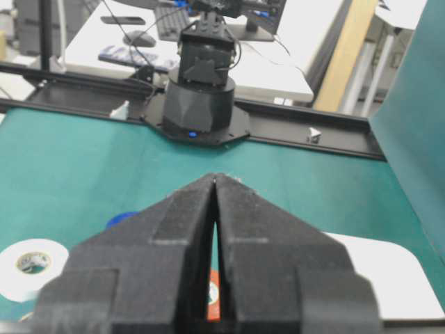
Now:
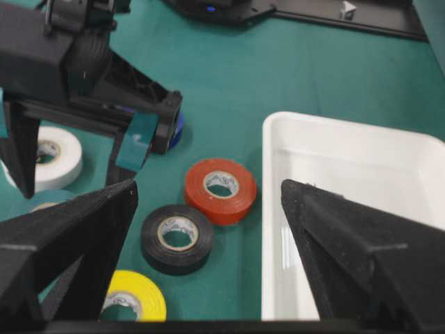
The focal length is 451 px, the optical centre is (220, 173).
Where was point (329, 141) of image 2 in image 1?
hidden
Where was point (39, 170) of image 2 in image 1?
[28, 280]
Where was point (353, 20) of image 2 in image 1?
[319, 143]
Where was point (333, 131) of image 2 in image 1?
hidden
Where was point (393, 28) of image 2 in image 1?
[354, 150]
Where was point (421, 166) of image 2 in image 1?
[388, 272]
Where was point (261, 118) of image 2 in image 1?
hidden
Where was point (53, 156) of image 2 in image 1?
[43, 267]
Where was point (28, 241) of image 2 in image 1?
on the gripper
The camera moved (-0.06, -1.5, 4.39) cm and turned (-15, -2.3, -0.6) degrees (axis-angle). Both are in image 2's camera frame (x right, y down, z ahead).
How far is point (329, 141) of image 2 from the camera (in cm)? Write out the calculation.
In image 1: hidden, so can't triangulate
Depth ≈ 50.7 cm
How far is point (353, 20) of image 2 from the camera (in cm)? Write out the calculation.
In image 1: (319, 143)
Lens distortion: small
With the camera's turn undone = (319, 143) rotated by (15, 2.3, 0.6) degrees = (345, 20)
Parallax in x = 345 - 353 = -8 px, too small to triangulate
Depth ≈ 74.3 cm
